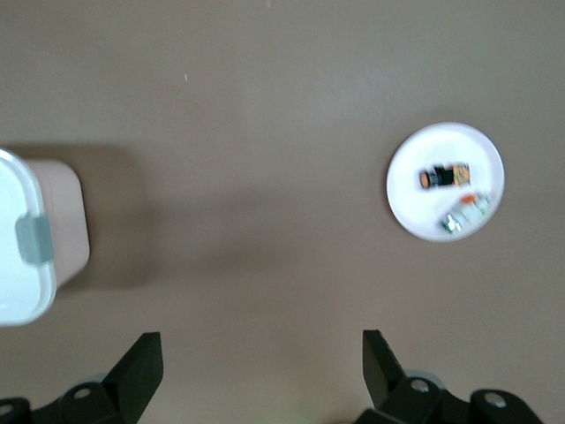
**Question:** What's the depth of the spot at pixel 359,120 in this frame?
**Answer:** 54.2 cm.

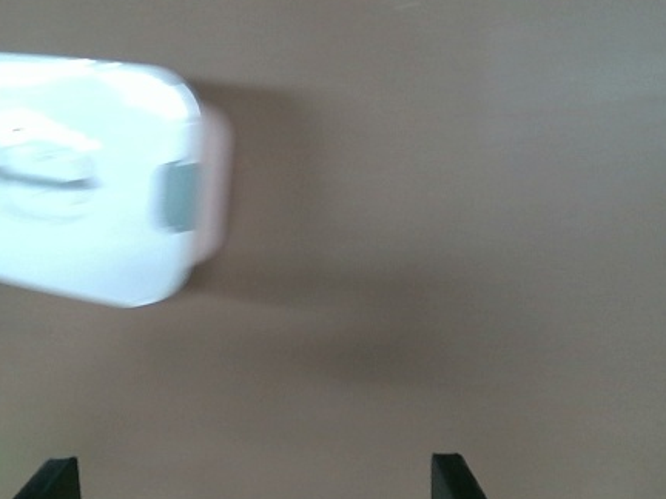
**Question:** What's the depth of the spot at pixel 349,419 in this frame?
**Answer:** 71.5 cm.

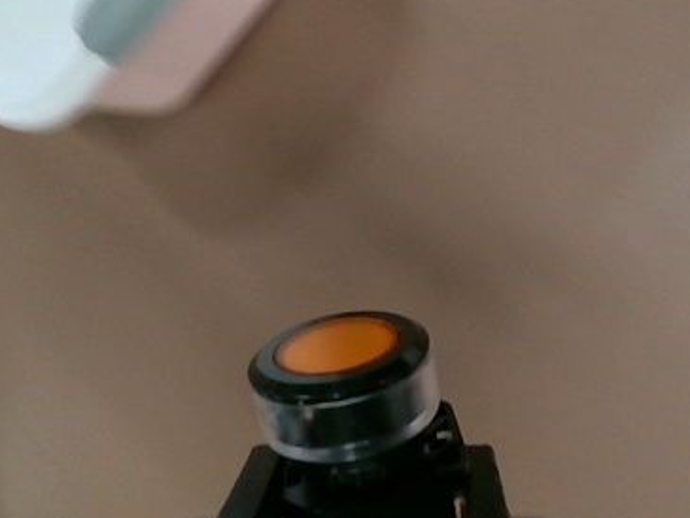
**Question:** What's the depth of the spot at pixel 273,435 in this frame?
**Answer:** 14.0 cm.

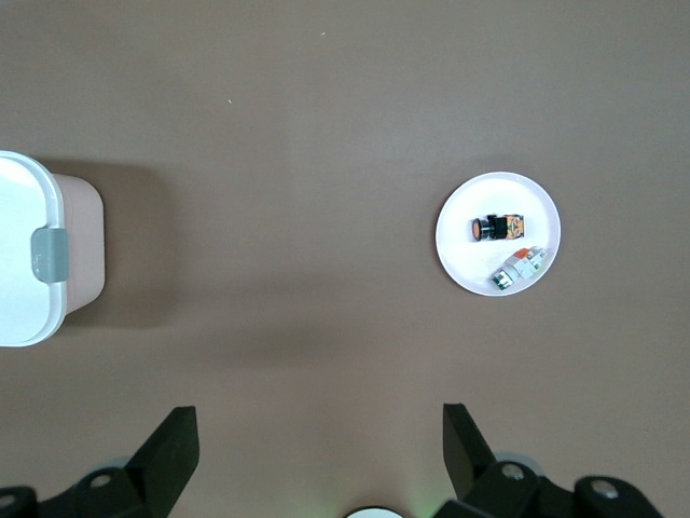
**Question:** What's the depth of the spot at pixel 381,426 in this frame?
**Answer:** 67.9 cm.

